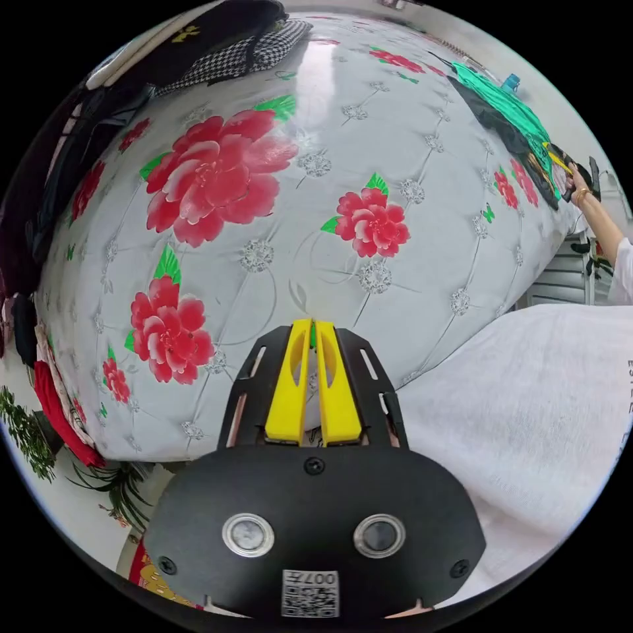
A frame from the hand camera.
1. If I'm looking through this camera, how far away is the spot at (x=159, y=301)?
187 millimetres.
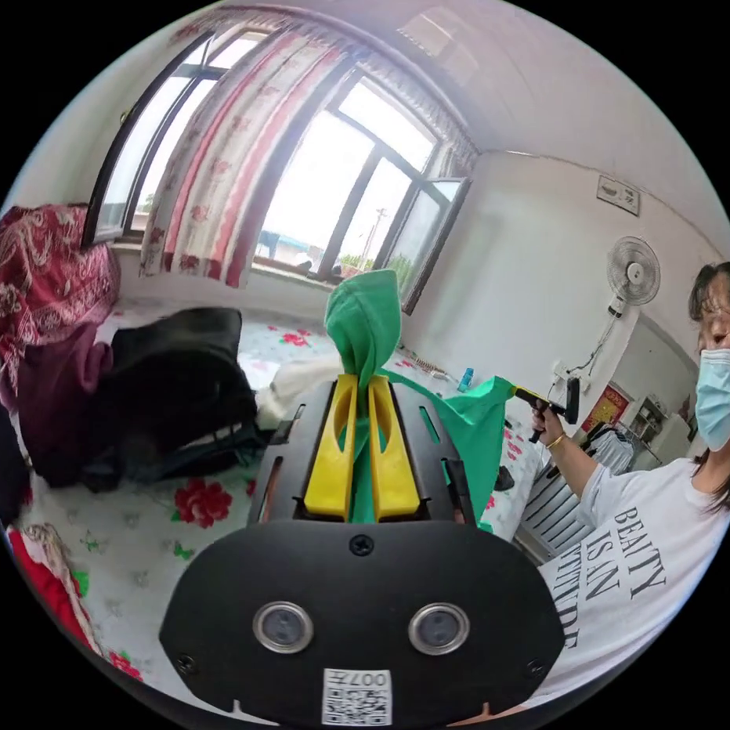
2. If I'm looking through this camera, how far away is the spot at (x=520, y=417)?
1741 millimetres.
